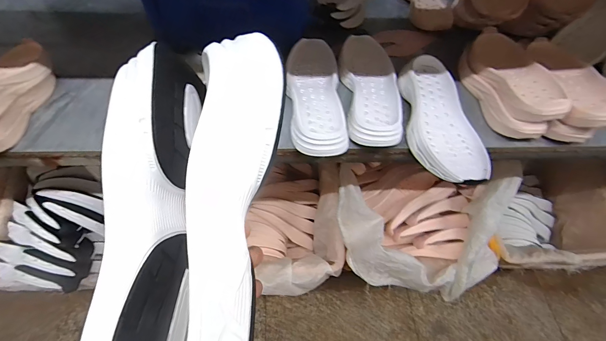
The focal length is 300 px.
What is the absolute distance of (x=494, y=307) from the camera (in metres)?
1.309

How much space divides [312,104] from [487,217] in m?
0.558

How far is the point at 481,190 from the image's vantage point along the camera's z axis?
2.819 ft

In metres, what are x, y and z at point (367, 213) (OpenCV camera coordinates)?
(0.185, 0.124, 0.872)

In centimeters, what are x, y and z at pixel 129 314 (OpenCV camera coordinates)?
(-10.3, 8.5, 18.0)

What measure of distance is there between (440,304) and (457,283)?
0.595 m

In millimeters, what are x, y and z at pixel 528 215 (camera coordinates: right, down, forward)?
(891, 177, 1204)

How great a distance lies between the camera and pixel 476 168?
19.68 inches

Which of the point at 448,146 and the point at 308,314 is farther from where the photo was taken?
the point at 308,314

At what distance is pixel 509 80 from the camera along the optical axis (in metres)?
0.579

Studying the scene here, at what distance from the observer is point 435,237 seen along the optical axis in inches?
33.17

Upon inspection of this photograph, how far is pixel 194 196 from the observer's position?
0.181 metres

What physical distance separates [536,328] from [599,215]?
554 millimetres

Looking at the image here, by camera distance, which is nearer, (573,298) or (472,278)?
(472,278)

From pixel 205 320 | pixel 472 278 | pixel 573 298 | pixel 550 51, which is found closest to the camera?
pixel 205 320

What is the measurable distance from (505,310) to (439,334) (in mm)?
334

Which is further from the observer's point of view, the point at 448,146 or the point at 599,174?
the point at 599,174

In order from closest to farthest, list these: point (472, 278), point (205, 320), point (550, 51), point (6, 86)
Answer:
point (205, 320) < point (6, 86) < point (550, 51) < point (472, 278)

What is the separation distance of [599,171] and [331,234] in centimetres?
99.0

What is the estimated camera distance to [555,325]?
1.287m

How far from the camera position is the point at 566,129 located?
55.4 centimetres

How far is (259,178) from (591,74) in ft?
2.383

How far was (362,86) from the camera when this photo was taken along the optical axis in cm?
61.5
